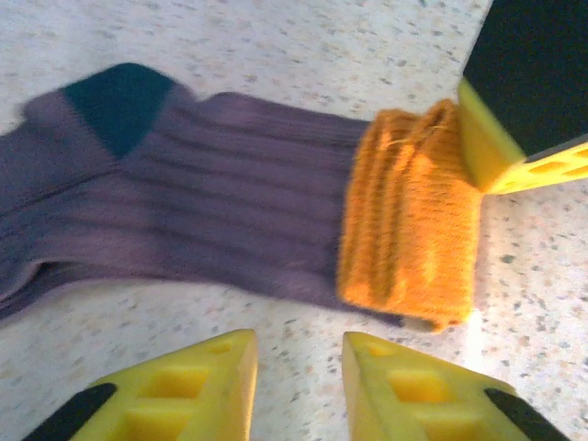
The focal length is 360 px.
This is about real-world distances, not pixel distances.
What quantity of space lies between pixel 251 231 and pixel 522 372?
0.12 meters

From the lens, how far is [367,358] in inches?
2.88

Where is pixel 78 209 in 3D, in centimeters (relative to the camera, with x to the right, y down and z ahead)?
(-9.1, -0.5, 15.0)

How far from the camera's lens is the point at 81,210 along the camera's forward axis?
0.491 ft

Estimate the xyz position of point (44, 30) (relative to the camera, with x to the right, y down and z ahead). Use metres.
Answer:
(-0.126, -0.095, 0.178)

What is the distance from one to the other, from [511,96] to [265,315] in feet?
0.37

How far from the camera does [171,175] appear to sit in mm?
153

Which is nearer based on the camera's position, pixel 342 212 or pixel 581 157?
pixel 581 157

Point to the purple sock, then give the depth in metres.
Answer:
(211, 193), 0.150 metres

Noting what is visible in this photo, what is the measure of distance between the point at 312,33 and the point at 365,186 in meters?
0.09

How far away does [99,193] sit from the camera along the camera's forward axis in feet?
0.50

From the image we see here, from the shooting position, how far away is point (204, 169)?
6.03 inches

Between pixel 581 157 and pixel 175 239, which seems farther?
pixel 175 239

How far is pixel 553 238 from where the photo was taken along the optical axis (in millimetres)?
146

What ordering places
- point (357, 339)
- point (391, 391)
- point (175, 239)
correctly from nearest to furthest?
point (391, 391) < point (357, 339) < point (175, 239)

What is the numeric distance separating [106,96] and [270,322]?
0.13m

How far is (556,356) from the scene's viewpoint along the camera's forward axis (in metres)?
0.14

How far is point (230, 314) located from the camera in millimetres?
148
